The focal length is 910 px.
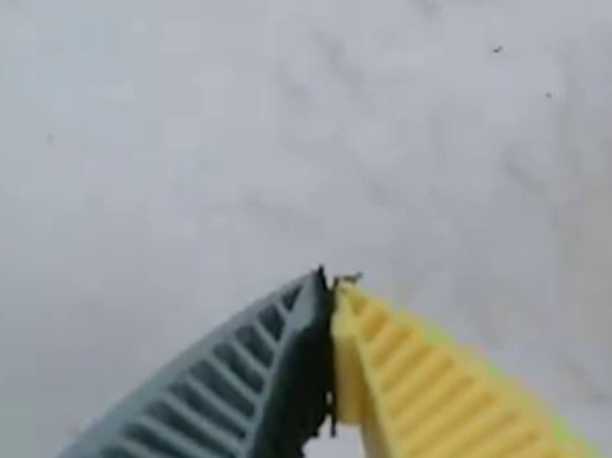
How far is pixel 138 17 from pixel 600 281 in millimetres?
148

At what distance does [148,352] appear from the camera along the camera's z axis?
26.3cm

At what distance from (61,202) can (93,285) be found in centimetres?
2.6

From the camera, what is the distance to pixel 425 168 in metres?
0.235

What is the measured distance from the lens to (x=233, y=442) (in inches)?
3.87

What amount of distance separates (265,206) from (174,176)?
0.094 ft

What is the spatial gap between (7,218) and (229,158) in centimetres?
7.3

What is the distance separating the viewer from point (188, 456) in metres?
0.097

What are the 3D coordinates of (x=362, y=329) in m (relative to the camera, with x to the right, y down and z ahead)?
(0.007, 0.013, 0.119)

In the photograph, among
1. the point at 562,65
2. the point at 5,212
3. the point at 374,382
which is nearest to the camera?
the point at 374,382

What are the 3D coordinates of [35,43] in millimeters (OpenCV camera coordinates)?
(-80, -55, 277)

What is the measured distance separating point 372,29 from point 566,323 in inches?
3.60

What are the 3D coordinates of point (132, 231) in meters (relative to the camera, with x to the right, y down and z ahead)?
(-0.049, 0.000, 0.265)

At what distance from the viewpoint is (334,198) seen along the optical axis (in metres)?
0.244

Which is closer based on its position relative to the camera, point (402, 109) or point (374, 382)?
point (374, 382)

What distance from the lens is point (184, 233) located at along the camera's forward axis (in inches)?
10.20

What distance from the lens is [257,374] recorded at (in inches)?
4.28

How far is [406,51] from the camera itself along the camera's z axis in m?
0.236

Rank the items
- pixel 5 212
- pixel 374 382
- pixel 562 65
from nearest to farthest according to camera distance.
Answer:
pixel 374 382 → pixel 562 65 → pixel 5 212

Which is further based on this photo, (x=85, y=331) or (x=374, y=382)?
(x=85, y=331)

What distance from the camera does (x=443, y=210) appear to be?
0.233 metres

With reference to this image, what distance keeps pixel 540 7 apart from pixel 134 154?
4.75 inches

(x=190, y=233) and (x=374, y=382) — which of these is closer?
(x=374, y=382)
